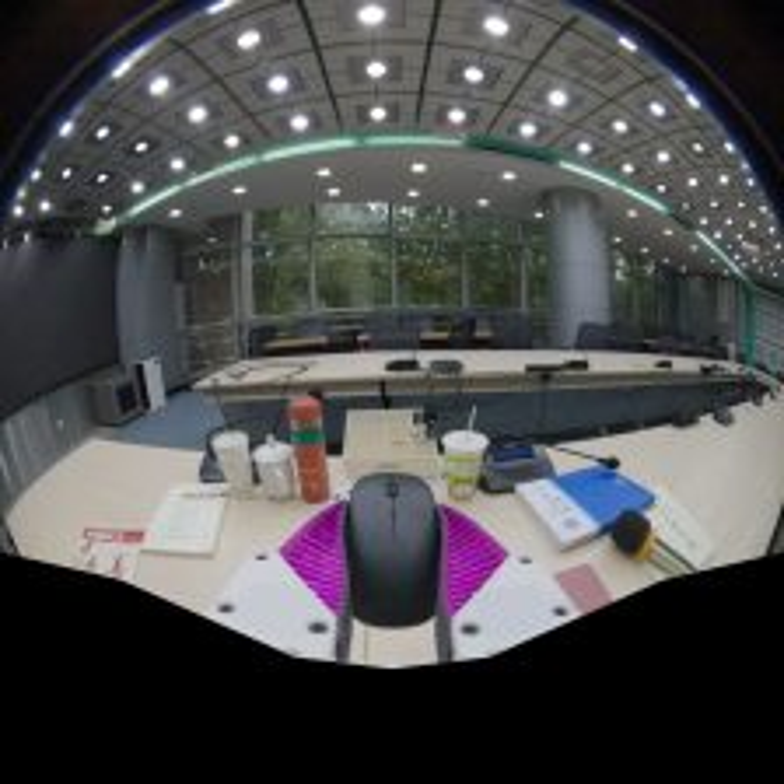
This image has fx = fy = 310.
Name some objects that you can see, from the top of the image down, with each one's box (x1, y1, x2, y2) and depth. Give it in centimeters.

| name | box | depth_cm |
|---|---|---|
| red thermos bottle | [287, 396, 329, 504] | 57.2 |
| beige box | [343, 410, 438, 480] | 75.2 |
| white paper cup | [441, 430, 490, 500] | 56.6 |
| white paper cup | [214, 430, 252, 500] | 57.4 |
| white ceramic mug | [252, 434, 294, 500] | 58.2 |
| blue white book | [514, 466, 654, 550] | 49.3 |
| white paper booklet | [144, 483, 228, 553] | 49.5 |

